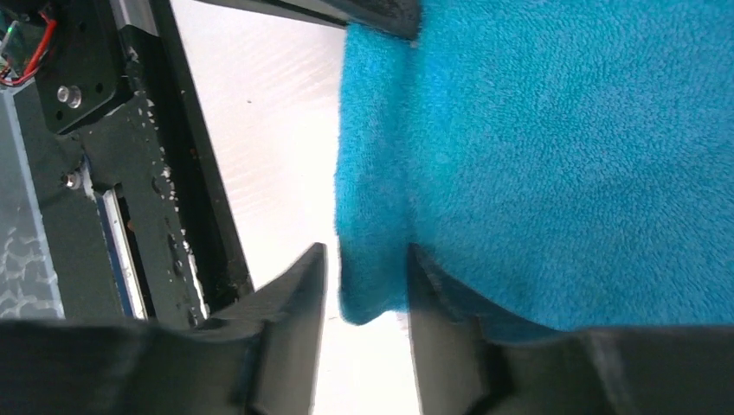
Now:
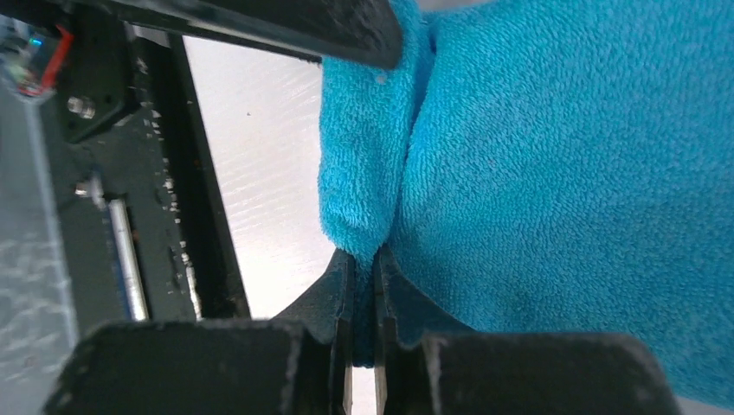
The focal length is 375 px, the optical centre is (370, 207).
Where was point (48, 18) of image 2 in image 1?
[29, 5]
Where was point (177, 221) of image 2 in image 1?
[176, 210]
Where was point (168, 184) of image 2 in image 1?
[166, 173]
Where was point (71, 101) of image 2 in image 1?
[61, 90]
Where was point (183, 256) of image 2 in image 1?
[184, 243]
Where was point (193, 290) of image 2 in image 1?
[195, 276]
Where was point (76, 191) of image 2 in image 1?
[67, 183]
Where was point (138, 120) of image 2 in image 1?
[132, 109]
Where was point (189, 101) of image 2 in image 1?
[183, 90]
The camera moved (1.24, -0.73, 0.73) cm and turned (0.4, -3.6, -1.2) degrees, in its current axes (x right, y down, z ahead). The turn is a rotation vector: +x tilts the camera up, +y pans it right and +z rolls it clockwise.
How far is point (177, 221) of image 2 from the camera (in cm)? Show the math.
Match in image 1: (176, 210)
Lens distortion: small
With the camera's turn undone = (176, 210) rotated by (-0.4, 3.6, 1.2) degrees = (205, 209)
Shift in x = 205 − 177 = 28 px
Pixels from centre = 205 − 370 = -165 px
Depth = (focal length × move right − pixels from centre × move ahead) / shift = (375 × 1.24 − (-165) × 0.73) / 28 = (465 − (-120.45)) / 28 = 585.45 / 28 = 20.9 cm
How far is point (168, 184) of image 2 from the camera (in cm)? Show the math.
Match in image 1: (166, 173)
Lens distortion: small
With the camera's turn undone = (166, 173) rotated by (-0.4, 3.6, 1.2) degrees = (196, 173)
Shift in x = 196 − 168 = 28 px
Pixels from centre = 196 − 370 = -174 px
Depth = (focal length × move right − pixels from centre × move ahead) / shift = (375 × 1.24 − (-174) × 0.73) / 28 = (465 − (-127.02)) / 28 = 592.02 / 28 = 21.1 cm
